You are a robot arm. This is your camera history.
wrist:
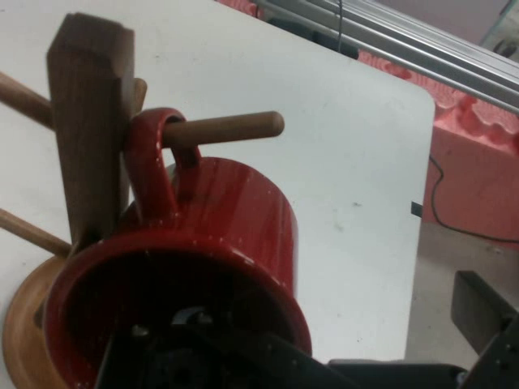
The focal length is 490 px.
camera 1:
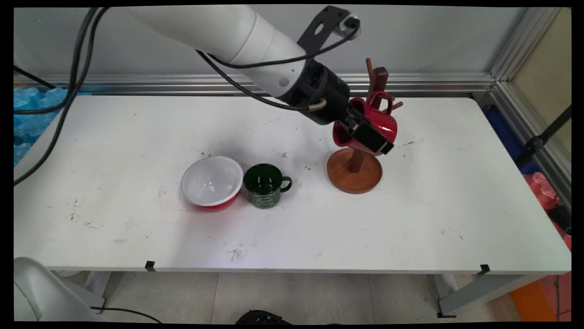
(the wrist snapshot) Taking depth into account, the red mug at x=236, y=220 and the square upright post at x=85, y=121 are 64mm apart.
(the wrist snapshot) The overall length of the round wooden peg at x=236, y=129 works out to 46mm.
